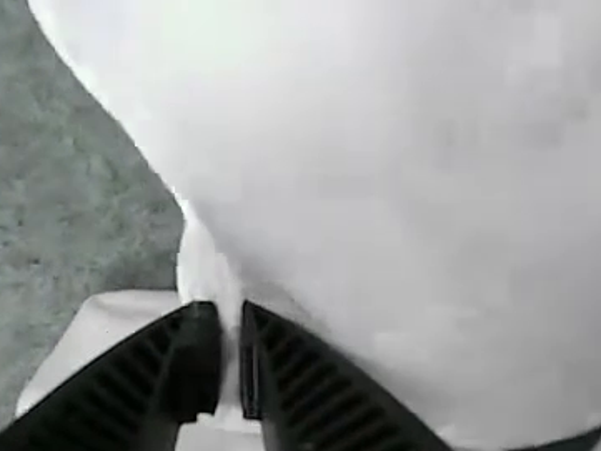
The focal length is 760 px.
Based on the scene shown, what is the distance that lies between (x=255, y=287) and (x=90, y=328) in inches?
1.48

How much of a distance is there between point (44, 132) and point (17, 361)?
5.3cm

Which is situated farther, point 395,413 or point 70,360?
point 70,360

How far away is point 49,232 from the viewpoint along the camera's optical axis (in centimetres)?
15.6

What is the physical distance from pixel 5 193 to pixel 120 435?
7.5 cm

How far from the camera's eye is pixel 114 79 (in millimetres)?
142

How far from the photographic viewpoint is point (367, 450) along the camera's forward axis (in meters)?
0.10

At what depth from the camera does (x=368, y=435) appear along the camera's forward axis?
10.0 cm

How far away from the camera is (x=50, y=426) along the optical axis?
0.316 ft

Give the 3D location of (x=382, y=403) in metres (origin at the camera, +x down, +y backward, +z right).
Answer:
(0.024, -0.107, 0.011)

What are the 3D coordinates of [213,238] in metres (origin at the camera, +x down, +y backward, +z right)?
(0.003, -0.150, -0.017)

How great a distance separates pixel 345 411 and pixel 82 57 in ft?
0.27

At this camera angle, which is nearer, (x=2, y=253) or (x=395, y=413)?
(x=395, y=413)

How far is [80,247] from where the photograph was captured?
0.16 meters

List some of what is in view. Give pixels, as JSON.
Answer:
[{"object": "white shirt", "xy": [485, 133]}]

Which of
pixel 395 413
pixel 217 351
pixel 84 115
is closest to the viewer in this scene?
pixel 395 413

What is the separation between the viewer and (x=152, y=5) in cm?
13.6

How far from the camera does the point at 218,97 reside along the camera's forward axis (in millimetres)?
142
